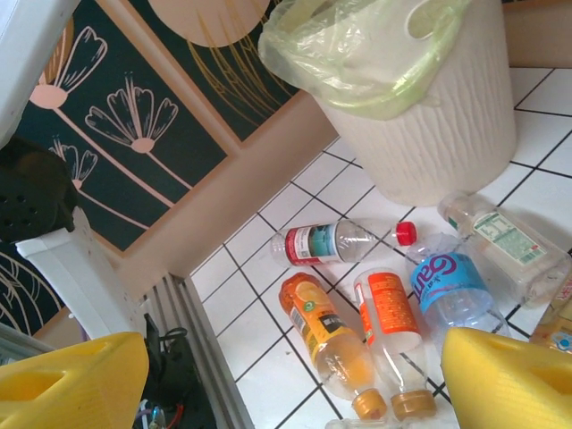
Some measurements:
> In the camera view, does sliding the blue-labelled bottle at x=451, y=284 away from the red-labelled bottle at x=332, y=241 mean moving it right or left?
Right
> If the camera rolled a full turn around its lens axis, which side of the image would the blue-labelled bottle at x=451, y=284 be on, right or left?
Right
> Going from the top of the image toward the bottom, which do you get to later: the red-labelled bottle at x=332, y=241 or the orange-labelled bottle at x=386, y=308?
The orange-labelled bottle
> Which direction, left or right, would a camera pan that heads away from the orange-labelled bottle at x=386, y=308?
Left
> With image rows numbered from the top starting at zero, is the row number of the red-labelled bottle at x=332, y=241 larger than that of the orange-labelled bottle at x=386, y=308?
No
